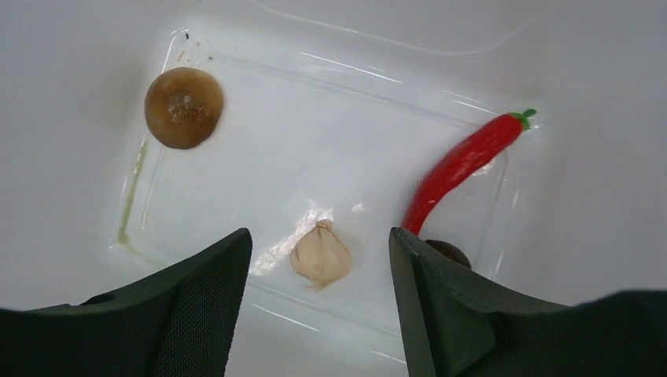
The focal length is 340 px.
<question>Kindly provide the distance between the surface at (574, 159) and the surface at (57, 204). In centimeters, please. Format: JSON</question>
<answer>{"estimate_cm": 49.7}</answer>
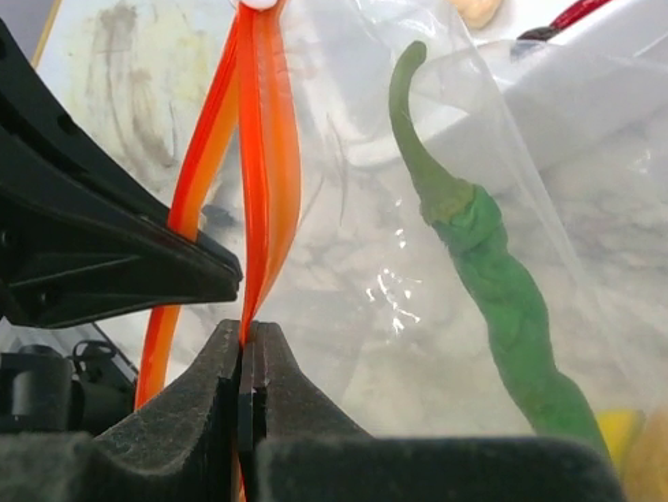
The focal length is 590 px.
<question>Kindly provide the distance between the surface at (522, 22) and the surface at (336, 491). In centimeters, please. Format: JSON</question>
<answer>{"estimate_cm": 50.5}</answer>
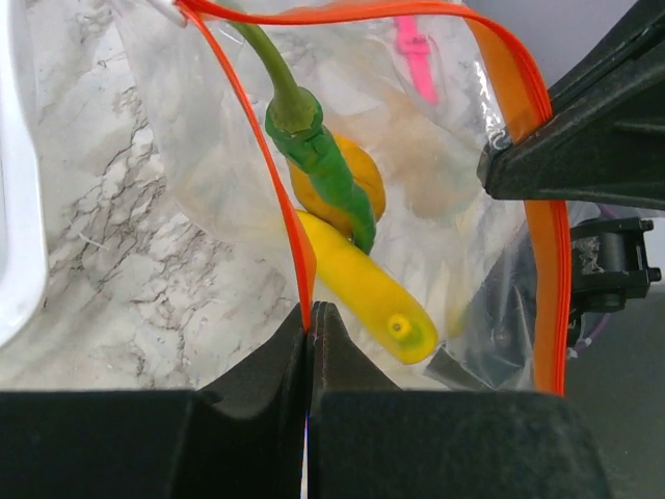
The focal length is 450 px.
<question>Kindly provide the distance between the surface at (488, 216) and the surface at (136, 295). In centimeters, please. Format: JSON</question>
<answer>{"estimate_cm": 39.9}</answer>
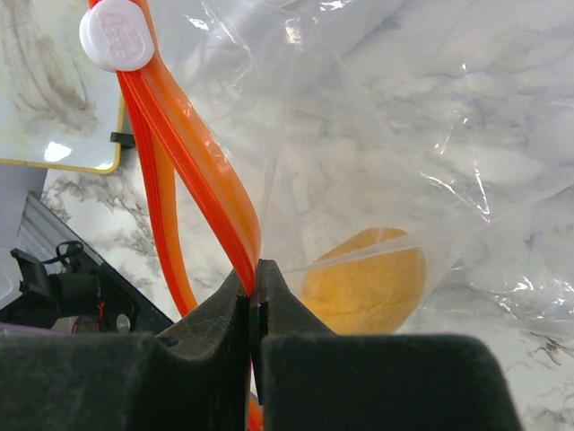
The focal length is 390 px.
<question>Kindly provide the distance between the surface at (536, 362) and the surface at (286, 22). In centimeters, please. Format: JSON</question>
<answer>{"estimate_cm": 35.5}</answer>
